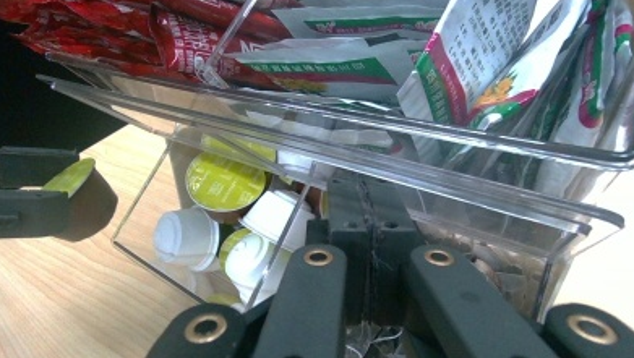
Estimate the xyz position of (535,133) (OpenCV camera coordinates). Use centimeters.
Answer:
(7.1, -1.5, 11.1)

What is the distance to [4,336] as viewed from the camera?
0.996 feet

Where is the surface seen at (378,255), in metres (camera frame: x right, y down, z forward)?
(0.014, 0.017, 0.080)

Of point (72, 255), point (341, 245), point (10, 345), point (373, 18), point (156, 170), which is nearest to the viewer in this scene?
point (341, 245)

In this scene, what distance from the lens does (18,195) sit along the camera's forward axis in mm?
173

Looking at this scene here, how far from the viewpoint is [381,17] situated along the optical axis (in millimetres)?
129

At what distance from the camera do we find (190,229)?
260 mm

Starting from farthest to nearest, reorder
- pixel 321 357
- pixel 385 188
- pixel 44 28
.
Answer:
1. pixel 44 28
2. pixel 385 188
3. pixel 321 357

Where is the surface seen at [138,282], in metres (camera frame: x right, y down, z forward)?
(-0.162, 0.094, 0.323)

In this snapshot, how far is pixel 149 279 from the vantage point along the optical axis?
32.5 cm

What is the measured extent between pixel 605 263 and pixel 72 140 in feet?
2.334

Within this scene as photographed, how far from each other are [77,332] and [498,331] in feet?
1.137

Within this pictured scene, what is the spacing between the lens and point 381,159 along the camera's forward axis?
92mm

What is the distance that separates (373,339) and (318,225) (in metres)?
0.114

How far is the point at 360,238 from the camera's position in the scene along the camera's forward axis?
3.14 inches

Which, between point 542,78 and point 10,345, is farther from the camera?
point 10,345

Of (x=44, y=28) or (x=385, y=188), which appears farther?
(x=44, y=28)

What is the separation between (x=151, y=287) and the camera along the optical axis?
31.7 cm

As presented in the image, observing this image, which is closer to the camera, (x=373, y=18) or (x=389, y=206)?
(x=389, y=206)

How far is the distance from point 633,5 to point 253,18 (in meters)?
0.125

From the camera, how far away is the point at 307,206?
229mm

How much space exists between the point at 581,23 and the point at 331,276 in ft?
0.327

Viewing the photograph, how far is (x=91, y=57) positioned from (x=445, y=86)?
15.3 centimetres
